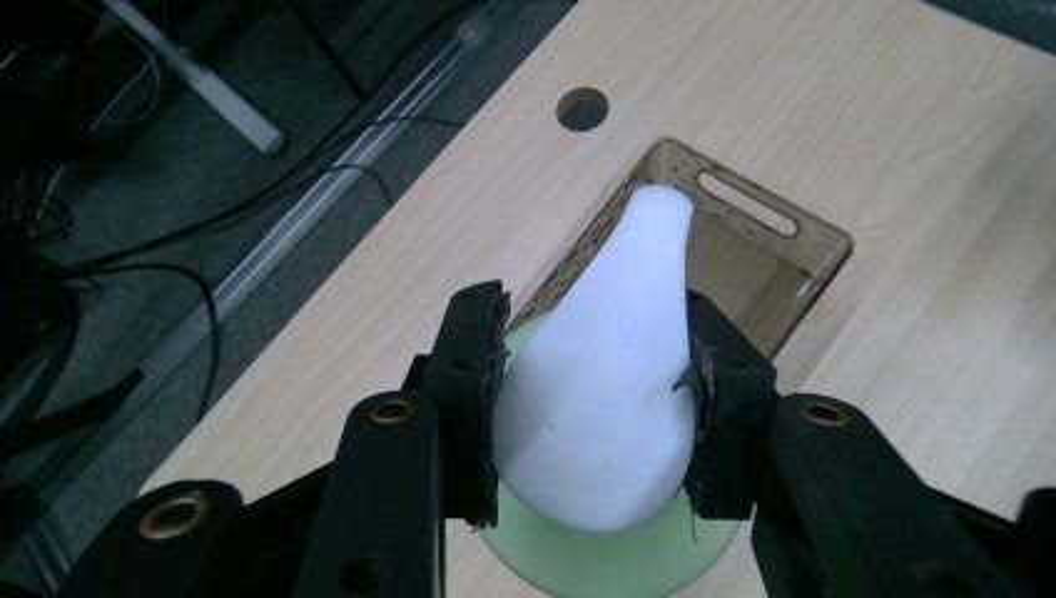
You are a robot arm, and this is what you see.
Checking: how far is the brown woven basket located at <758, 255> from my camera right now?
44.0 centimeters.

